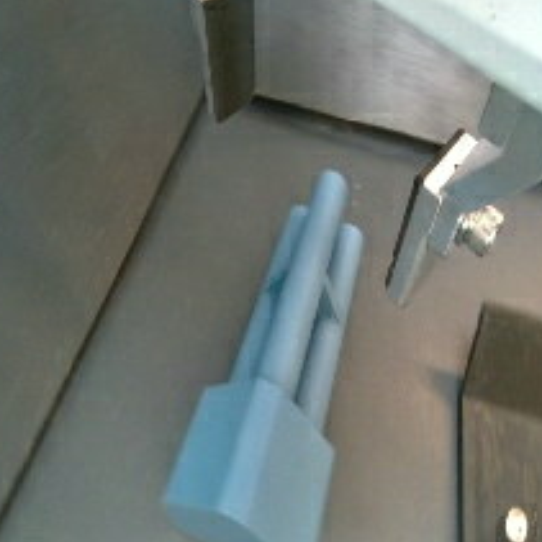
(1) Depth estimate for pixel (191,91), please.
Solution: 31 cm.
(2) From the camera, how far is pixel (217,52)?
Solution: 15 cm.
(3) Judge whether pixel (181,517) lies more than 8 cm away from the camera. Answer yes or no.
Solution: Yes.
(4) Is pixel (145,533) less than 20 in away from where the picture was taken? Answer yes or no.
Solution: Yes.
